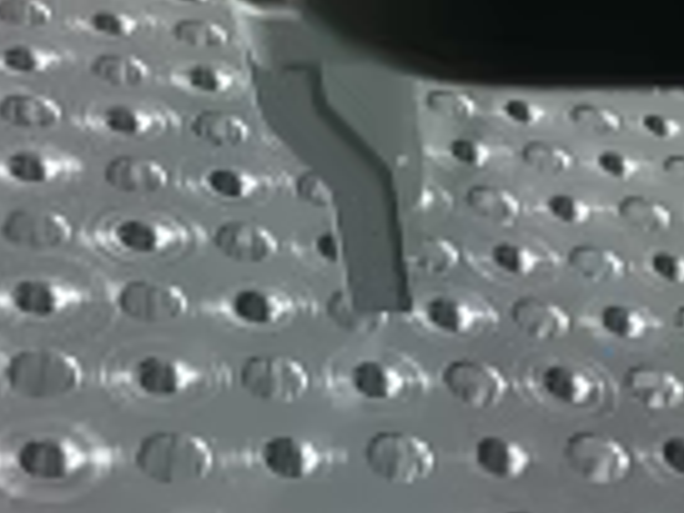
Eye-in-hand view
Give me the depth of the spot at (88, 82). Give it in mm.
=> 249 mm
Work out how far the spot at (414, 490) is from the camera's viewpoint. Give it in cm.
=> 19.5 cm
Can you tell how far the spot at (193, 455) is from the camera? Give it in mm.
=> 192 mm
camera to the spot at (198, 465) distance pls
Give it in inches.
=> 7.5 in
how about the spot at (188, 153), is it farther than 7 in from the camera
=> yes
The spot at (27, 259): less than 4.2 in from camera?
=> no
